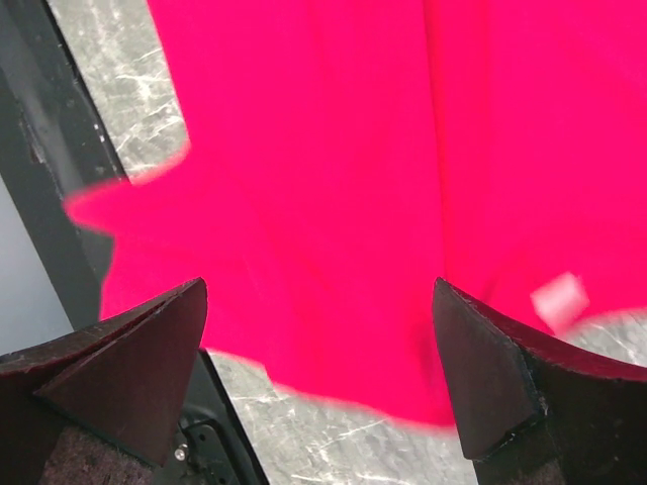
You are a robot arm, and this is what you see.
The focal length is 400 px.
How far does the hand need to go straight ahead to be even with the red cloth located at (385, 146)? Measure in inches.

4.9 inches

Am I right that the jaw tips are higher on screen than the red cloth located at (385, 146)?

no

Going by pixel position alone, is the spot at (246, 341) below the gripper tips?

yes

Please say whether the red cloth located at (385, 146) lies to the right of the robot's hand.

yes

